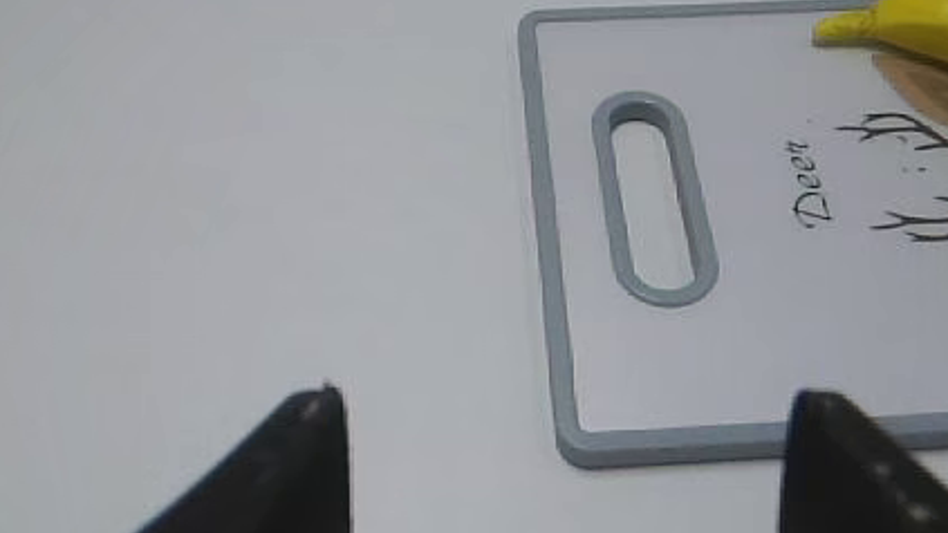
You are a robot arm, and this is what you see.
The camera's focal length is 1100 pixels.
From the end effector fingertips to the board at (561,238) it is 31.4 cm.
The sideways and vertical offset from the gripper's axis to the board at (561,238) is 0.3 cm right and 10.0 cm down.
